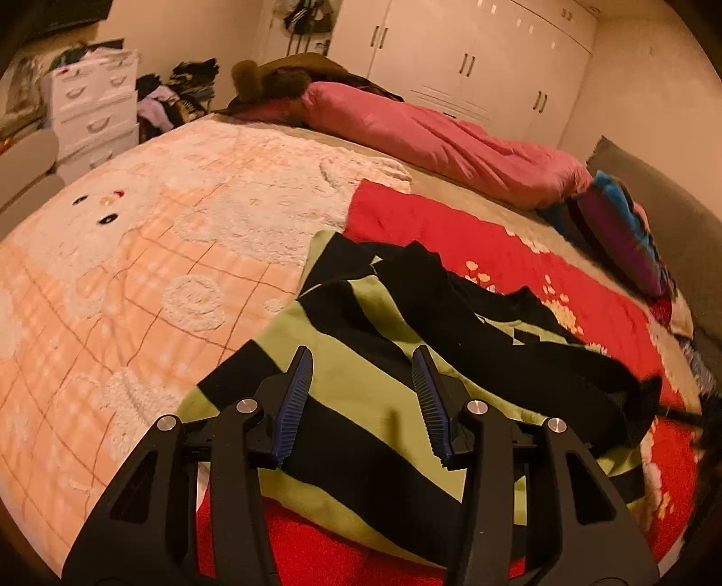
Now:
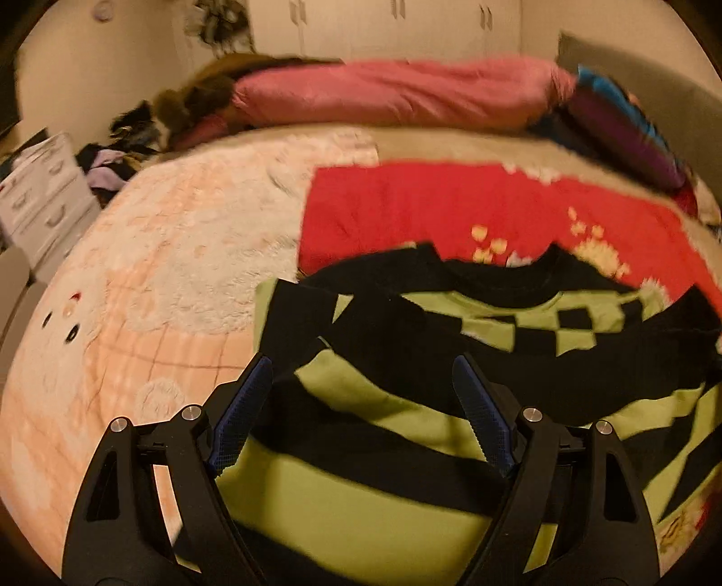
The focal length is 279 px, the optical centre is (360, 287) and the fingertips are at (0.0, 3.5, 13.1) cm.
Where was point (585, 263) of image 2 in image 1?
[545, 308]
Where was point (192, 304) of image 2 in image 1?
[242, 234]
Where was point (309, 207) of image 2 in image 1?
[354, 202]
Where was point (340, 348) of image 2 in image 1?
[377, 279]
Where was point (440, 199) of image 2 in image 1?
[450, 233]
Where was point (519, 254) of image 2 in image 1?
[497, 288]
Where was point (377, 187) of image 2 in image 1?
[407, 209]
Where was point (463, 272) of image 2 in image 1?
[455, 281]
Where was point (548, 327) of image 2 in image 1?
[507, 333]
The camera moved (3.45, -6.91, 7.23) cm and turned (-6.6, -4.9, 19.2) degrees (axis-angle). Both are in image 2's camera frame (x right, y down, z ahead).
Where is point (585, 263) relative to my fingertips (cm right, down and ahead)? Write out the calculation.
Same point in image 1: (545, 308)
Lens distortion: too large to triangulate
Estimated depth ≈ 21.4 cm
Right of the camera ≈ 22.9 cm
Down from the camera ≈ -2.4 cm
Offset = (right, down, depth) - fingertips = (22.9, -2.4, 21.4) - (0.0, 3.5, 13.1) = (22.9, -5.9, 8.3) cm
Would closing now pinch that exact spot? no
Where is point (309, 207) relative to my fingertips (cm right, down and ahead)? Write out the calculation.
Same point in image 1: (354, 202)
Lens distortion: small
Without the rotation = (354, 202) rotated by (6.6, 4.9, -19.2) degrees = (343, 169)
Disparity in y = 169 - 207 = -38 px
Pixels from centre = 169 - 287 = -118 px
Depth = (focal length × move down - pixels from centre × move ahead) / disparity = (279 × (-6.91) - (-118) × 7.23) / (-38) = (-1927.89 - (-853.14)) / (-38) = -1074.75 / (-38) = 28.3 cm
Right of the camera ≈ -5.4 cm
Down from the camera ≈ -8.5 cm
Offset = (right, down, depth) - fingertips = (-5.4, -8.5, 28.3) - (0.0, 3.5, 13.1) = (-5.4, -12.0, 15.2) cm
Would closing now pinch that exact spot? no
